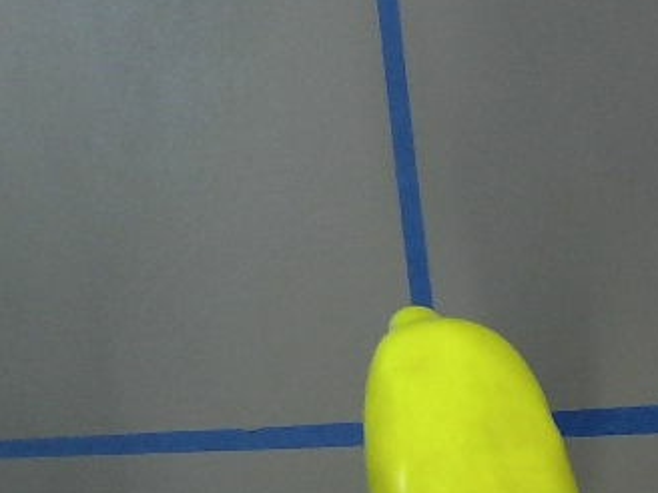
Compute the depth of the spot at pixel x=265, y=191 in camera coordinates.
42.2 cm.
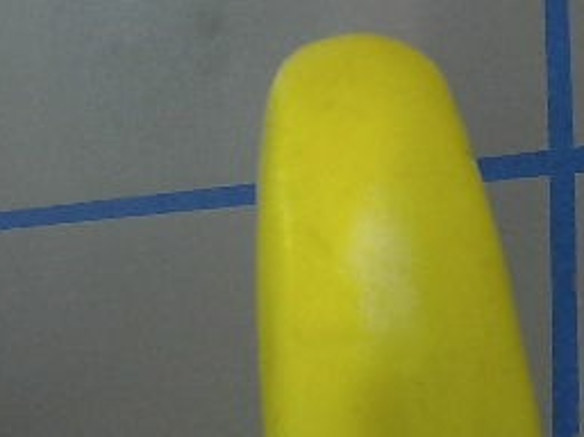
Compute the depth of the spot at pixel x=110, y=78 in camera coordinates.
55.0 cm.
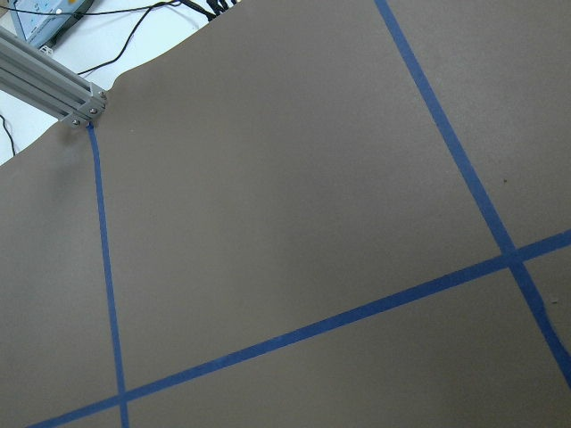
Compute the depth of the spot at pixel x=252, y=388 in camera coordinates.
36.7 cm.
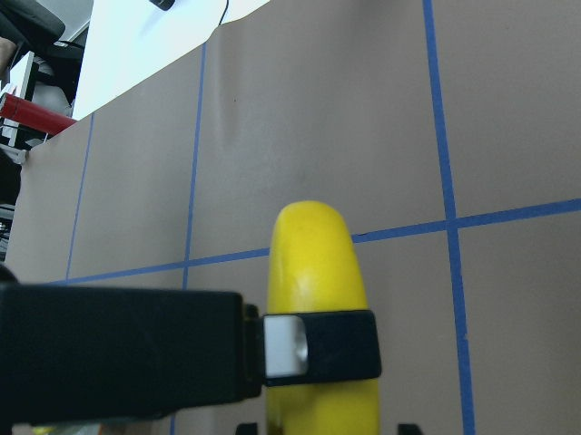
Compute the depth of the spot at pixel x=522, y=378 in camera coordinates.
33.5 cm.
